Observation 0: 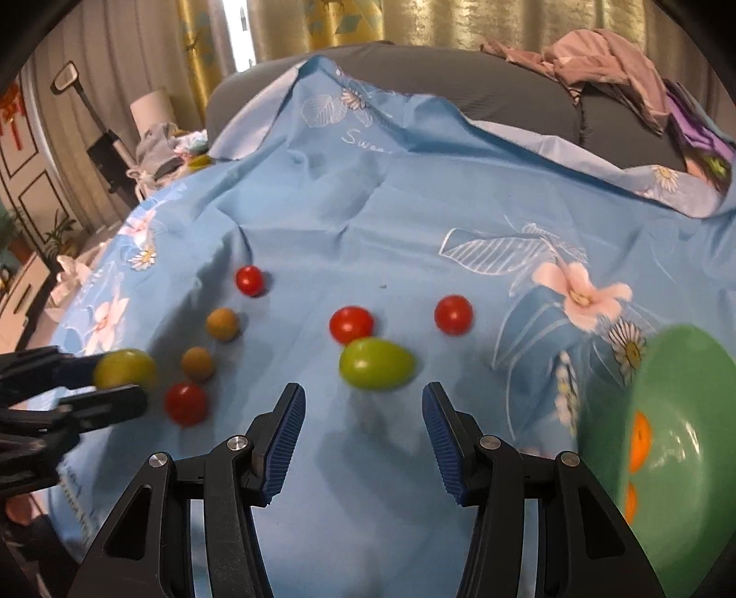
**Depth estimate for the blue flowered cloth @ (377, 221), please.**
about 243 mm

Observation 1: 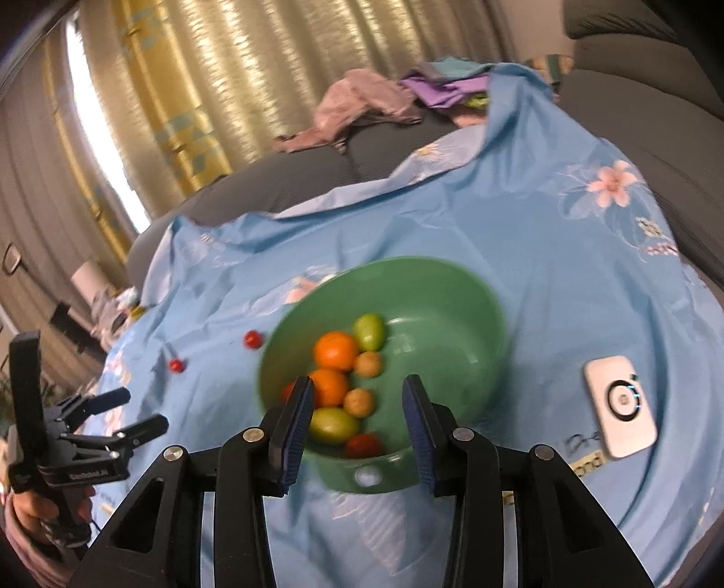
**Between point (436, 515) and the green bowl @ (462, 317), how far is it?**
about 175 mm

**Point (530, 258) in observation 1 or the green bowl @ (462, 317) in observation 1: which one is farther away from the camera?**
point (530, 258) in observation 1

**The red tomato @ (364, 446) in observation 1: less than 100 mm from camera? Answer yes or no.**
no

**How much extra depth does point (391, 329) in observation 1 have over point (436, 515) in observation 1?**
about 144 mm

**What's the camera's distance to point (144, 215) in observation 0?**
about 359 mm

